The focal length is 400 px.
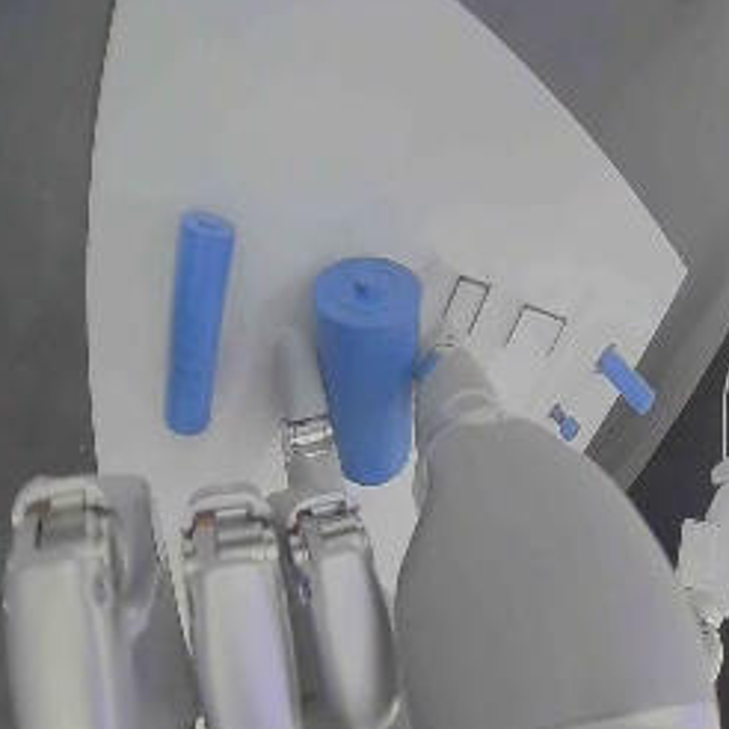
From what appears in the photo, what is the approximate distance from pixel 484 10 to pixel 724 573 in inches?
14.20

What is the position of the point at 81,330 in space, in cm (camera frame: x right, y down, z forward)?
(-8.4, -1.1, 10.4)

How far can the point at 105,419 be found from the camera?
113mm

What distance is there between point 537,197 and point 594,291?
0.087 meters

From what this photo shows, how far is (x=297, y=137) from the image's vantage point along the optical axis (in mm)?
106

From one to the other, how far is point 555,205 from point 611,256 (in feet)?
0.238

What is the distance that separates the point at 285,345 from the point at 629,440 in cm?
51.5

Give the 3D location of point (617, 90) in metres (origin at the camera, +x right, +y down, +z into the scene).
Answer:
(0.115, -0.111, 0.153)

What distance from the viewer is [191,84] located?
87 millimetres

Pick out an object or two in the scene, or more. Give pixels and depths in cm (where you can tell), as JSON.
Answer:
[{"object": "thin blue rod", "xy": [200, 318], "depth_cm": 10.0}, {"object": "board", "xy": [318, 87], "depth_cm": 10.2}, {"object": "short blue cylinder", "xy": [363, 365]}]

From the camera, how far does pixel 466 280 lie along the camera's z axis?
151mm

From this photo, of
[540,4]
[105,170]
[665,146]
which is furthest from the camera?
[665,146]

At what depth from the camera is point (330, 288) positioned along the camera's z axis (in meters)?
0.120

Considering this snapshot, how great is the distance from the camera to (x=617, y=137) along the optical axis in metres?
0.169

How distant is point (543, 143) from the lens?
14.8cm

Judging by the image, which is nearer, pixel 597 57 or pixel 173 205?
pixel 173 205

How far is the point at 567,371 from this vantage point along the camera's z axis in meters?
0.242

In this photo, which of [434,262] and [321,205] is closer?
[321,205]
